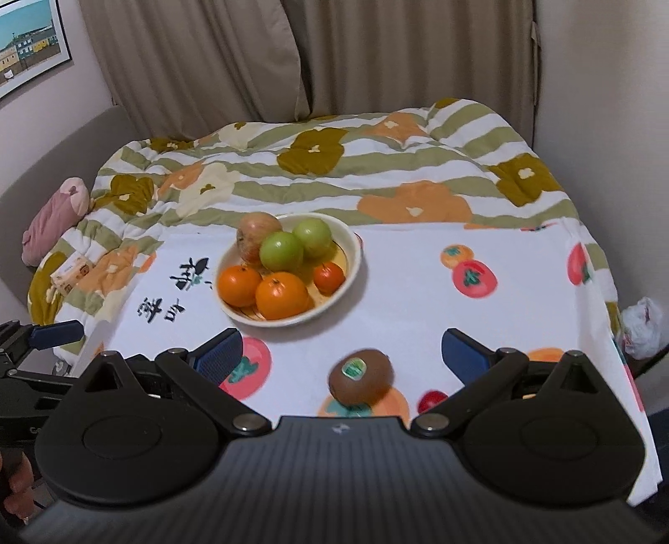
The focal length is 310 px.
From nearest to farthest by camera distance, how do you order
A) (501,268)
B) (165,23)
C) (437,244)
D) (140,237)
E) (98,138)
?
(501,268), (437,244), (140,237), (165,23), (98,138)

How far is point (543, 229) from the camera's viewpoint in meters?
0.41

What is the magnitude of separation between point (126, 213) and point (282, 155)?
652 millimetres

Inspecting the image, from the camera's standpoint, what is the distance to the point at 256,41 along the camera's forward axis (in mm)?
1027

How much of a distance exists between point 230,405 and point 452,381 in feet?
0.92

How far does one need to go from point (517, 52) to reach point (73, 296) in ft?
6.27

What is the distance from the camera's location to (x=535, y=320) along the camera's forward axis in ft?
1.03

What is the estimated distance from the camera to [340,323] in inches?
14.21

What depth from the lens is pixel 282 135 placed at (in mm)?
1176

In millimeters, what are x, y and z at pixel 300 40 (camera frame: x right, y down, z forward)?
(-161, -909, 1061)

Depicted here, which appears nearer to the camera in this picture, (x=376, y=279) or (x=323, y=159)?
(x=376, y=279)

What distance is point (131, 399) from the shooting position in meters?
0.06

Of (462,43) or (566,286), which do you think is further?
(462,43)

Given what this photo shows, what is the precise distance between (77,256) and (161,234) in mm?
334

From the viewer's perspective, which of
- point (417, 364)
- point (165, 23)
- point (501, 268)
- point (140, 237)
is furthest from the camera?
point (165, 23)

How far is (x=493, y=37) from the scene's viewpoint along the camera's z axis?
0.96m

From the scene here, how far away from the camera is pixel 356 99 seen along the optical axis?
4.227ft

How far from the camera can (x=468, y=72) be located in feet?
3.68

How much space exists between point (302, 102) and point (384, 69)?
39.0cm

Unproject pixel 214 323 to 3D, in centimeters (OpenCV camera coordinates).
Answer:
(-16.7, 8.6, 38.8)

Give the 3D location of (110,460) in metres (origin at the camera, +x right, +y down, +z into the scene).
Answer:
(-0.041, 0.036, 0.036)

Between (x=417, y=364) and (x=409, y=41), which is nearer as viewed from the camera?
(x=417, y=364)

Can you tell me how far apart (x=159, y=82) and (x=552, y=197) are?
1.80m
